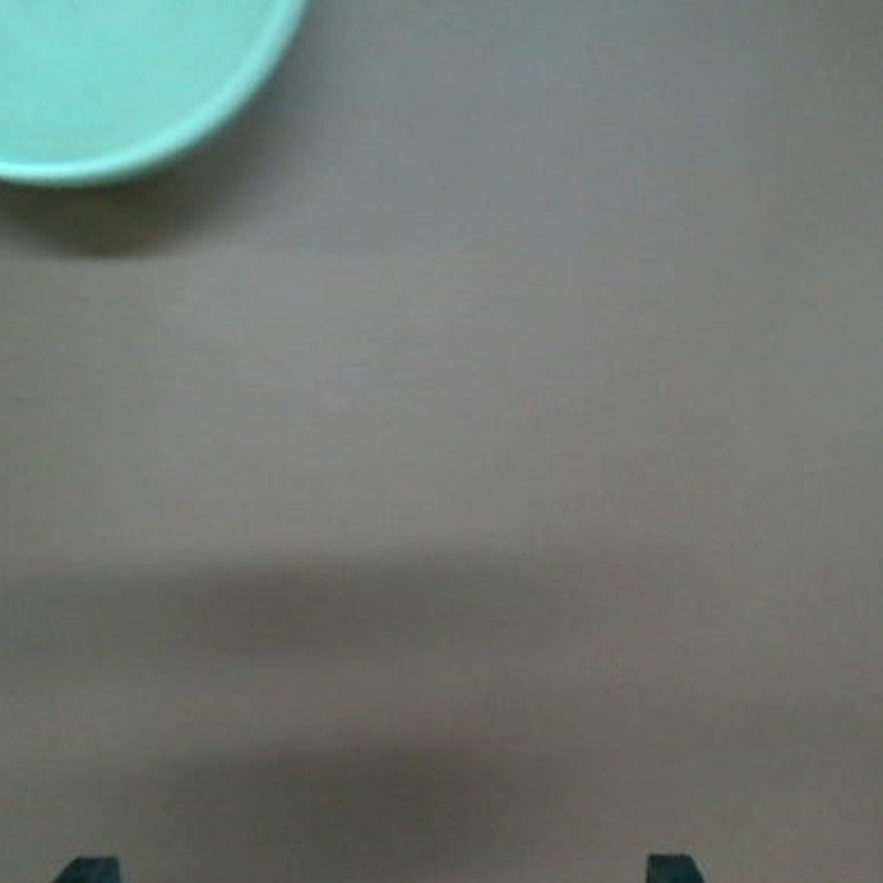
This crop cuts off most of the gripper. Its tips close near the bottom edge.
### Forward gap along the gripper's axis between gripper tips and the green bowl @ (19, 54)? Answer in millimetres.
100 millimetres

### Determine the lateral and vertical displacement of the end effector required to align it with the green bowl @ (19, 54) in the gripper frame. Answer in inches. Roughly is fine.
4 inches left, then 7 inches up

